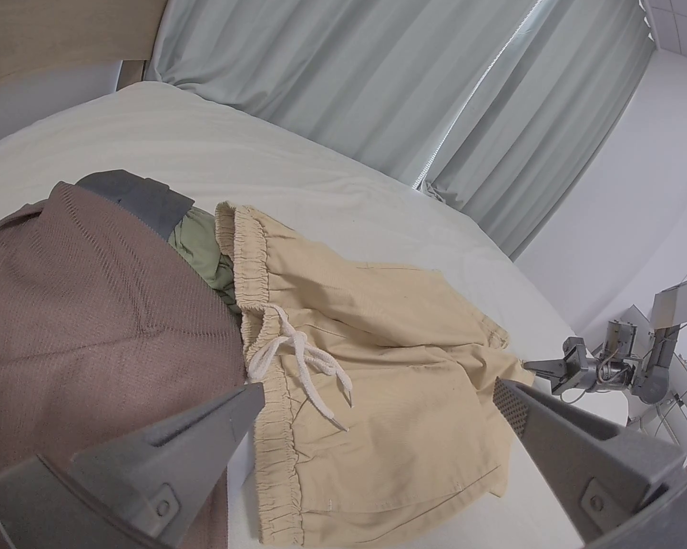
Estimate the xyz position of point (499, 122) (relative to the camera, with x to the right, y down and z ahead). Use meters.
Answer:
(0.857, -0.855, 1.069)

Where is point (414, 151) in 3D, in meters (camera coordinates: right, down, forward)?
(0.367, -0.653, 1.185)

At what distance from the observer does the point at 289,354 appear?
20.8cm

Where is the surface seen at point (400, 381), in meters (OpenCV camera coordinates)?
(0.063, 0.123, 0.264)

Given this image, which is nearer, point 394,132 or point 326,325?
point 326,325

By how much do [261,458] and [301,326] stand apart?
0.392 feet

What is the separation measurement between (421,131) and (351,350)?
48.86 inches

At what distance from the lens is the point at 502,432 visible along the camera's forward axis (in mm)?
267

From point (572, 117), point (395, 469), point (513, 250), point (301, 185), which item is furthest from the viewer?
point (513, 250)

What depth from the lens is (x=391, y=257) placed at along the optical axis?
0.504 meters

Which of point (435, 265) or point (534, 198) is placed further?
point (534, 198)

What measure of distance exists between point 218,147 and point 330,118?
687 mm

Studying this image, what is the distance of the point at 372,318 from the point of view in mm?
241

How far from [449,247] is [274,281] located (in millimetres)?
691

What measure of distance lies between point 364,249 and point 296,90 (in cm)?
88.3

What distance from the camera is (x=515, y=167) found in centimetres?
133.1

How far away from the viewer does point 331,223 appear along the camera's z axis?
49.5 centimetres

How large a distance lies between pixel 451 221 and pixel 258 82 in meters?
1.067

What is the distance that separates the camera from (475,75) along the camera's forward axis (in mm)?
905

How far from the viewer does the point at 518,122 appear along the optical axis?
1.079 m

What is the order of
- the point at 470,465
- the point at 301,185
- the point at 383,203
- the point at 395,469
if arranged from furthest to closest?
the point at 383,203, the point at 301,185, the point at 470,465, the point at 395,469

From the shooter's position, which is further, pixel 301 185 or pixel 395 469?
pixel 301 185

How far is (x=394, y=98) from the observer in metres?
0.973
